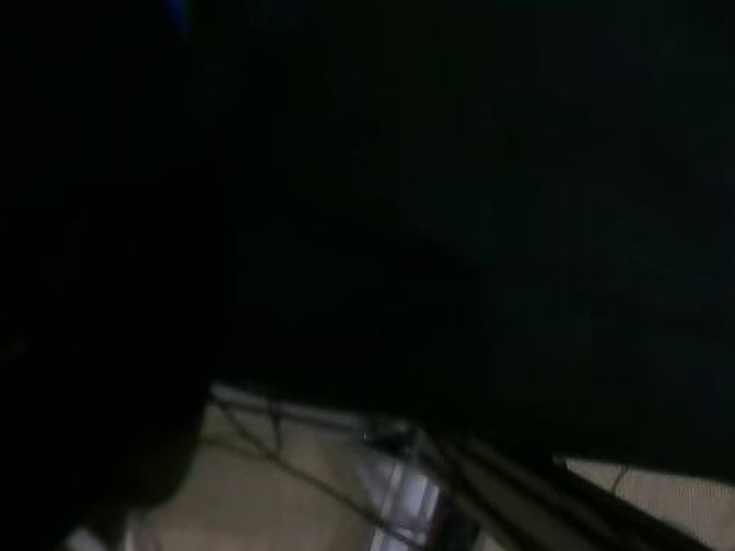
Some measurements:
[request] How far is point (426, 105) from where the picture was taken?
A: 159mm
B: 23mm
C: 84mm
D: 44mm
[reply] A: 159mm
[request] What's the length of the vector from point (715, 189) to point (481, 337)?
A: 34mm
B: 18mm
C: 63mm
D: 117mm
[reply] C: 63mm
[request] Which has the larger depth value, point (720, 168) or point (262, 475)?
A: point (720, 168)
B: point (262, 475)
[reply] B: point (262, 475)
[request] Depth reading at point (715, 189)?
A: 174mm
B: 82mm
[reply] A: 174mm
